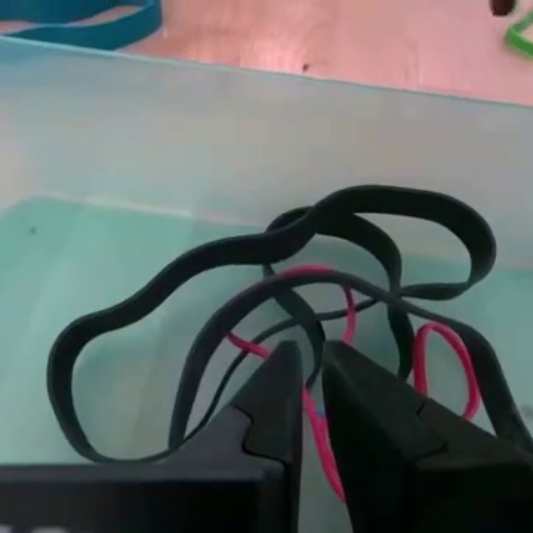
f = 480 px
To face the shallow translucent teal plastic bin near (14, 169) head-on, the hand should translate 10.7 centimeters left and 2.9 centimeters up.
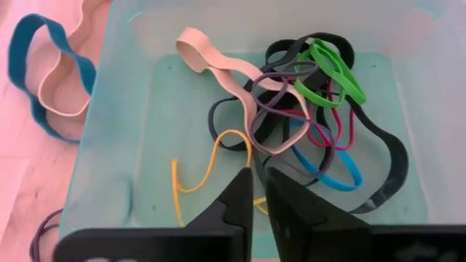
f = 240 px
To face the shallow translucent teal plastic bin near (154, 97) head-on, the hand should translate 8.6 centimeters left and 1.1 centimeters up.
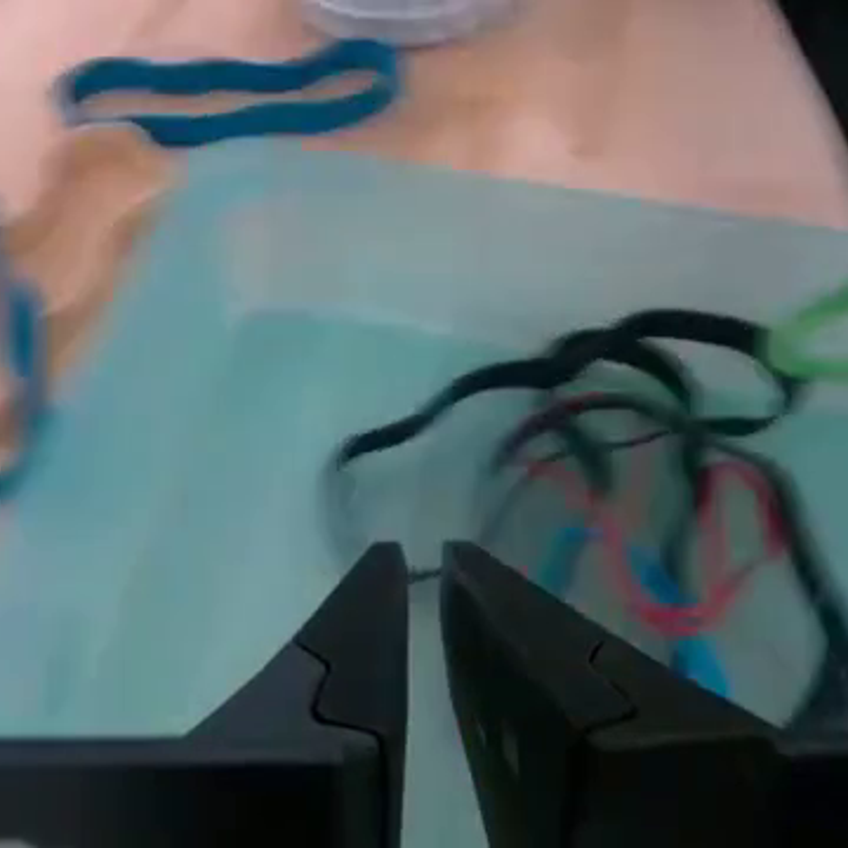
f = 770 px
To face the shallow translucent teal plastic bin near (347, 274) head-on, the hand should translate 1.0 centimeters left and 1.6 centimeters up.
